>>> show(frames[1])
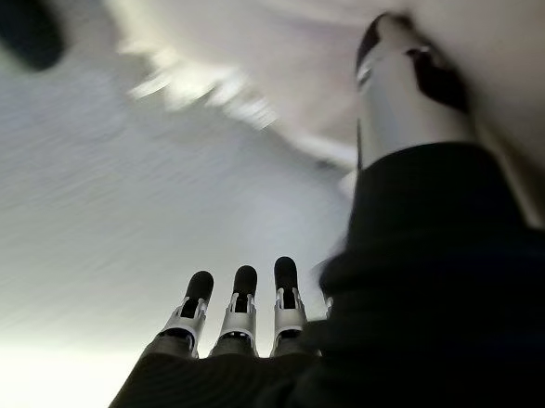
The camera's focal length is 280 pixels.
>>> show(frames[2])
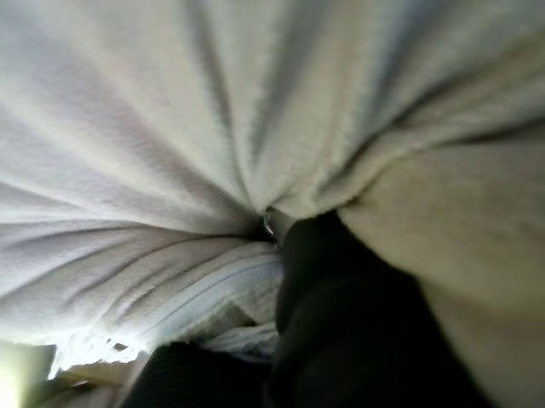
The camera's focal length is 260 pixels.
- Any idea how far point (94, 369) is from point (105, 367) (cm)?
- That's roughly 4.7 centimeters.
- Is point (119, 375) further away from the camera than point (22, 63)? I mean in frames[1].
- yep
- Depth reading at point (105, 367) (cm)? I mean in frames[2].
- 113.3 centimeters.
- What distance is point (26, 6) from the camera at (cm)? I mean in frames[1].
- 21.0 centimeters.
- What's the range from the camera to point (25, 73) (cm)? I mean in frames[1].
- That's 22.8 centimeters.
